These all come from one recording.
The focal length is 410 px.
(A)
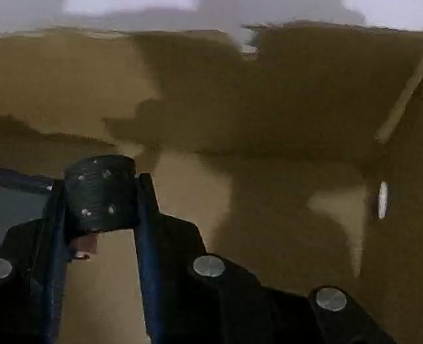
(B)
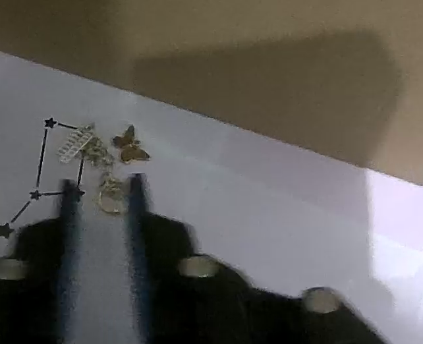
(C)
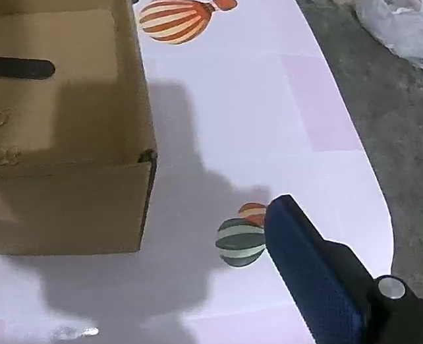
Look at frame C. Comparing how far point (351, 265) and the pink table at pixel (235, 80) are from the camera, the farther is the pink table at pixel (235, 80).
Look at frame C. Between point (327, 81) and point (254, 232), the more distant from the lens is point (327, 81).
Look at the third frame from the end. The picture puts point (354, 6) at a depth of 23.8 centimeters.
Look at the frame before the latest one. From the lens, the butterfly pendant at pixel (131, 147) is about 15.1 centimeters away.
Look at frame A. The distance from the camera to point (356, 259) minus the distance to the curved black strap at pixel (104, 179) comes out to 10.0 centimeters.
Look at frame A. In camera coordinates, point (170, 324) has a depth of 6.9 centimeters.
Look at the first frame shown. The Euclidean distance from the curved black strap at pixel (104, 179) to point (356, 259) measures 15.1 centimeters.
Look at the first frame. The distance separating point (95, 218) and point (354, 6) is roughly 22.1 centimeters.
